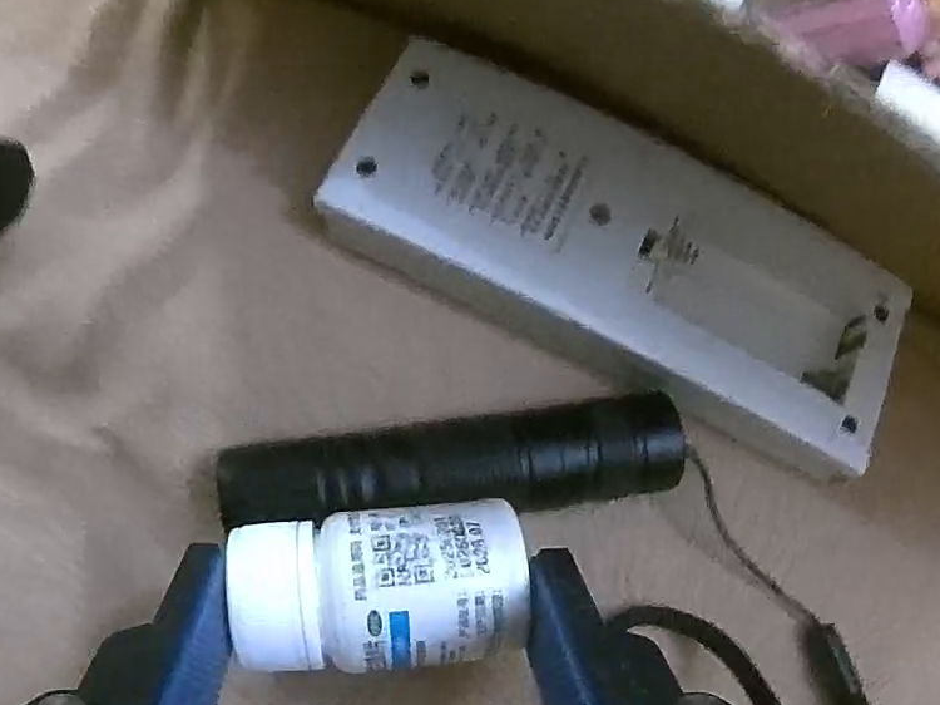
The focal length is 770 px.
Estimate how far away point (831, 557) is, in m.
0.13
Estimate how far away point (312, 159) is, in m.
0.16
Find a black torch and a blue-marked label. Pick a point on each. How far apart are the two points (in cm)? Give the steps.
Black torch: pixel (453, 464), depth: about 13.5 cm
Blue-marked label: pixel (377, 596), depth: about 10.9 cm
Offset in the image plane: about 2.1 cm
Depth offset = 13.5 - 10.9 = 2.6 cm
Straight-line distance = sqrt(offset in the image plane^2 + depth offset^2) = sqrt(2.1^2 + 2.6^2) = 3.3 cm
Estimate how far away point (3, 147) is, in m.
0.12
